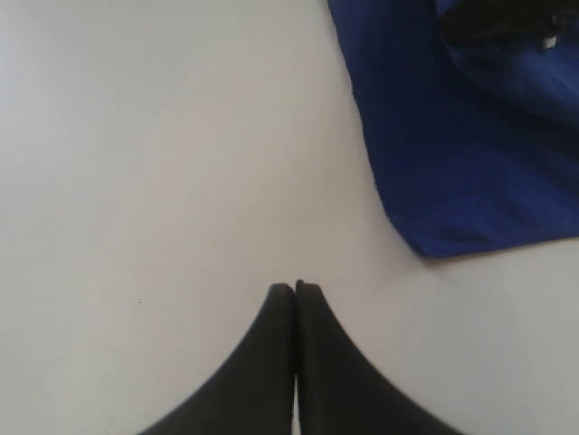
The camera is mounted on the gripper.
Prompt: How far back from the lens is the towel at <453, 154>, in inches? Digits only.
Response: 13.5

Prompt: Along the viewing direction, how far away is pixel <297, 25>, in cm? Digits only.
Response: 38.3

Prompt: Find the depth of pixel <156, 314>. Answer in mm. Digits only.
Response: 285

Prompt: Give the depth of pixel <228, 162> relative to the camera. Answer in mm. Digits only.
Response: 330

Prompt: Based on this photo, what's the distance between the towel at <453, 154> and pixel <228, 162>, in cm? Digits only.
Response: 17.1

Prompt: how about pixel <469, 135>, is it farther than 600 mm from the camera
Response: no

